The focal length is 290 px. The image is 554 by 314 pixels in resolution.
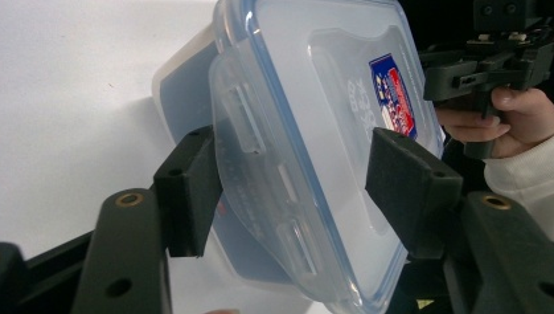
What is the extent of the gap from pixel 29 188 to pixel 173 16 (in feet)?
0.385

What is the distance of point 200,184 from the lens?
0.082 meters

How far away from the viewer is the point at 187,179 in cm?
7.2

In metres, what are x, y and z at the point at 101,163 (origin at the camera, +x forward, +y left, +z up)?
(0.113, 0.070, -0.003)

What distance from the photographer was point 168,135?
137 millimetres

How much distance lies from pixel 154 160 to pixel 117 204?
0.063m

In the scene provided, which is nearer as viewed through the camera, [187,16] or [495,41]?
[187,16]

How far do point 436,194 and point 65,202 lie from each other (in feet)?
0.393

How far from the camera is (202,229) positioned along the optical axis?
8.1 centimetres

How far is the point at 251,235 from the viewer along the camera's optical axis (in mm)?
111

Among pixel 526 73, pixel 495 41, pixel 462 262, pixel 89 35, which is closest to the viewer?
pixel 462 262

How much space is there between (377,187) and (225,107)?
2.37 inches

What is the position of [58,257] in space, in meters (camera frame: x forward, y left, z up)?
(0.062, 0.047, -0.022)

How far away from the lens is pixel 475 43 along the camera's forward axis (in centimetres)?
25.3

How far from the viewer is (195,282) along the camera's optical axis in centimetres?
12.3

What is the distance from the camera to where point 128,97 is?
0.130 m

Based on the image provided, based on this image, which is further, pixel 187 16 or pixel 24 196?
pixel 187 16

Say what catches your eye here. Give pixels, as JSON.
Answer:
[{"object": "container", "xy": [327, 97]}]
